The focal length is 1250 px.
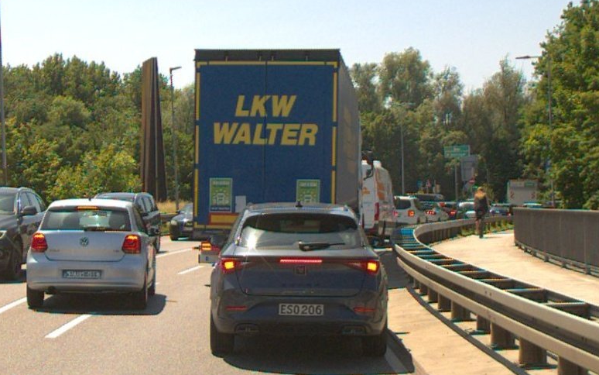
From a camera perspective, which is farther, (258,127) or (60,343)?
(258,127)

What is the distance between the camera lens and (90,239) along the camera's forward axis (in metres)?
16.4

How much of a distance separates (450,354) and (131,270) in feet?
19.4

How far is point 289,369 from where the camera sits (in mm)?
11299

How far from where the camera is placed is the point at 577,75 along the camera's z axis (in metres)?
65.0

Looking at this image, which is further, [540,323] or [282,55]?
[282,55]

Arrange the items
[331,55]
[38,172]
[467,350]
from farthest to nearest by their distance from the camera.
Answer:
[38,172]
[331,55]
[467,350]

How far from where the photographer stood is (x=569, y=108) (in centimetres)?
6340

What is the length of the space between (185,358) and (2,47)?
1328 inches

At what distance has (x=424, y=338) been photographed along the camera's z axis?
13.1 meters

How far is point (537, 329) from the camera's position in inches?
367

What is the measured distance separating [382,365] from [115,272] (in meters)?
5.83

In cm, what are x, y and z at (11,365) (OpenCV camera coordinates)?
(-258, 152, 1100)

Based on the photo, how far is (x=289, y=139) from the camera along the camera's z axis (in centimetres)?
2218

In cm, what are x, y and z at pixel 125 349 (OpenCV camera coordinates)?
(-174, 154, 1240)

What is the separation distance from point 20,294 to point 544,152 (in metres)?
51.4

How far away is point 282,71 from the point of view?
2219 cm

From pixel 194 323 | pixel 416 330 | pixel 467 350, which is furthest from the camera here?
pixel 194 323

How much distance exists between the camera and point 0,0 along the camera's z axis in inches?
1714

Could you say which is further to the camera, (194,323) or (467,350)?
(194,323)

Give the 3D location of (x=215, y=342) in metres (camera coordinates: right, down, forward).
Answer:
(-0.82, 1.44, 12.20)

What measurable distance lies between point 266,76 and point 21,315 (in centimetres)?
807

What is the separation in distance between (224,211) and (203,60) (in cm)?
260
